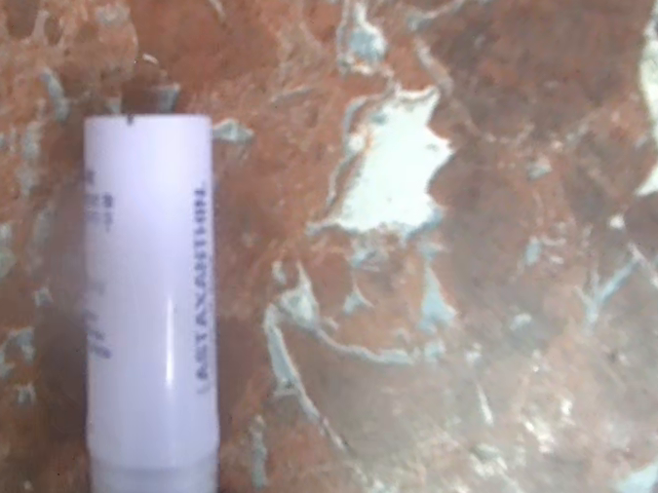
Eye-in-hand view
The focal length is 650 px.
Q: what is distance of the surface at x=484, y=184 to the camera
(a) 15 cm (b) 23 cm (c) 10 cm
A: c
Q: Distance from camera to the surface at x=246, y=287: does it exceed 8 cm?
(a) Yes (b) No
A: a
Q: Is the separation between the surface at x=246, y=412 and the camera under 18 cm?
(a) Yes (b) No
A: a
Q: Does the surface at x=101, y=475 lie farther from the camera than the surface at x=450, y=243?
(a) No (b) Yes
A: a
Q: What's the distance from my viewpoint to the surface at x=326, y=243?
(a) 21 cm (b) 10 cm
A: b
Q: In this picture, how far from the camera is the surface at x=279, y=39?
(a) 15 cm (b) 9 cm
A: b
